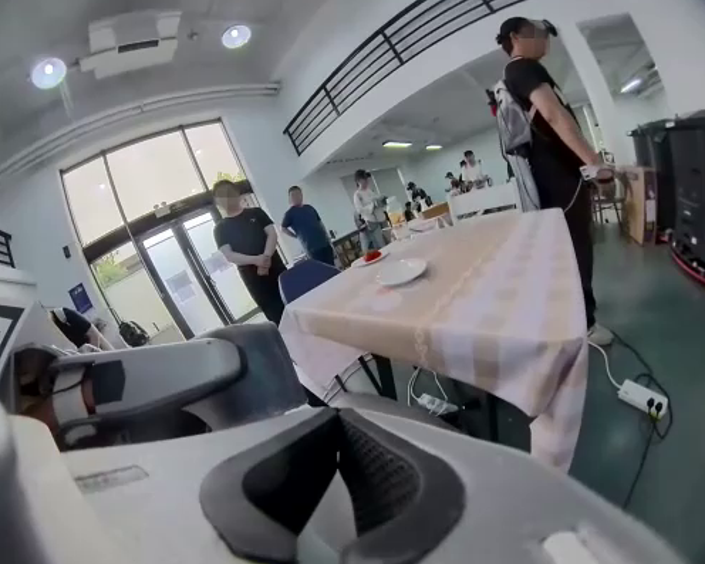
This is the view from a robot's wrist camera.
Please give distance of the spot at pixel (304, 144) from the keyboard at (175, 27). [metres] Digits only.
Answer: keyboard not found
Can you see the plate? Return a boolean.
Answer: true
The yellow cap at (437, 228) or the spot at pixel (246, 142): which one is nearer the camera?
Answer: not in the image
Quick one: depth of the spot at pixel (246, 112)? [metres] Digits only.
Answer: 3.77
